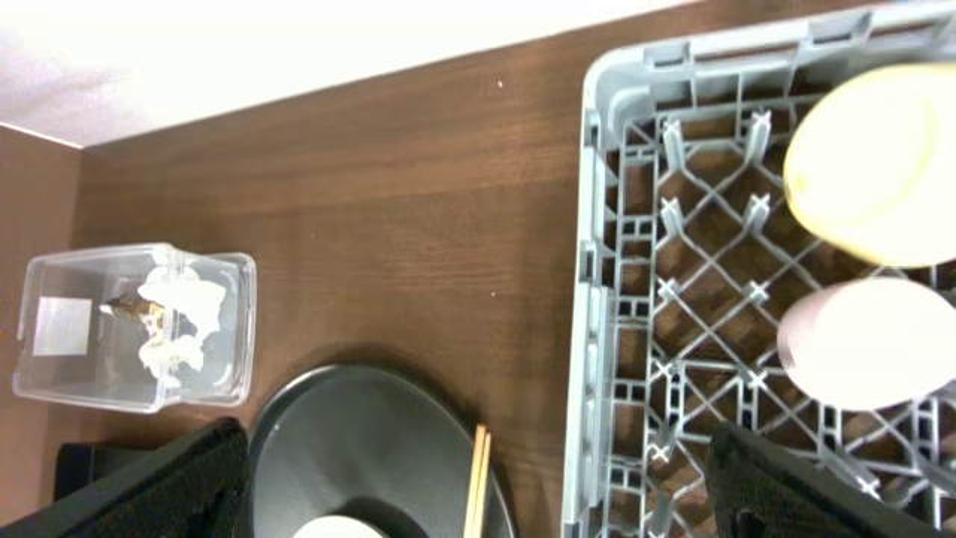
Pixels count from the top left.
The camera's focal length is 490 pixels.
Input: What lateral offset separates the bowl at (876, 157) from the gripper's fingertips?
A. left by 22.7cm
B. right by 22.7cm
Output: B.
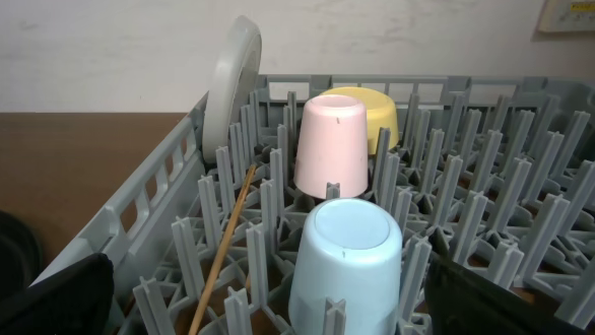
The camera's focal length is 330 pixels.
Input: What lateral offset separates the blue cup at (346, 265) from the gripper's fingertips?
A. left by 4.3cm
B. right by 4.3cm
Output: B.
